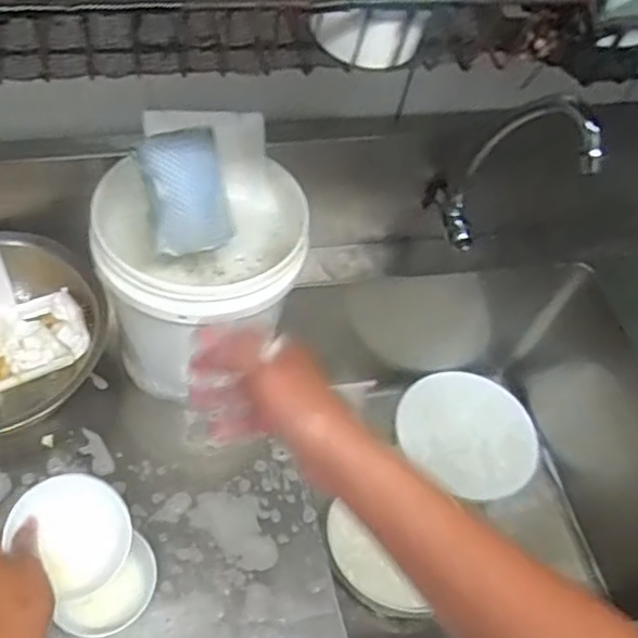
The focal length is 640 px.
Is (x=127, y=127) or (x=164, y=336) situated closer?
(x=164, y=336)

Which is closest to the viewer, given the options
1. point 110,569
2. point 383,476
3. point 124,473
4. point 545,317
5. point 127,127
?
point 383,476

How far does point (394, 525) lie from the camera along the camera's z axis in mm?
391

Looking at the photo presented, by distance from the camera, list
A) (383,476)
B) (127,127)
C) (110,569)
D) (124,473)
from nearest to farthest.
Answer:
(383,476) → (110,569) → (124,473) → (127,127)

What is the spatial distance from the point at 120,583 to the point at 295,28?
0.47 metres

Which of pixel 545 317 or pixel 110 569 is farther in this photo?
pixel 545 317

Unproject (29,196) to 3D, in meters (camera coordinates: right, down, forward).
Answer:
(-0.374, -0.158, 0.807)

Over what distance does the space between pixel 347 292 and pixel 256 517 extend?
1.935 feet

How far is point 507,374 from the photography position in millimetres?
1185

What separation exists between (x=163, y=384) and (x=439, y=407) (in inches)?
21.39

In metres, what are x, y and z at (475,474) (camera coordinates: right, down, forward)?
(0.254, 0.259, 1.069)

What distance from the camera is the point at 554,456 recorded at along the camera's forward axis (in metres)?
1.14

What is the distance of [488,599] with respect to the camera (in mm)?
368

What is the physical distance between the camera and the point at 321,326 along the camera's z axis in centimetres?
120.9

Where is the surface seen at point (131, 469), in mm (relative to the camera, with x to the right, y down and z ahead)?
(-206, 165, 670)

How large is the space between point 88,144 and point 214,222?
1.130 ft

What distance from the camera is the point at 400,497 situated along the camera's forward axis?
0.39m

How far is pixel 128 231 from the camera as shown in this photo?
641mm

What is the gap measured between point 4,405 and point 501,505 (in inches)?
30.37

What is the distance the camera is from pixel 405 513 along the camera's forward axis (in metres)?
0.39

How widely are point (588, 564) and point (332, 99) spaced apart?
2.590 feet

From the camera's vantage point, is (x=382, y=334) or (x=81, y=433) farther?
(x=382, y=334)

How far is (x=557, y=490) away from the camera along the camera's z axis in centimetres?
107.8
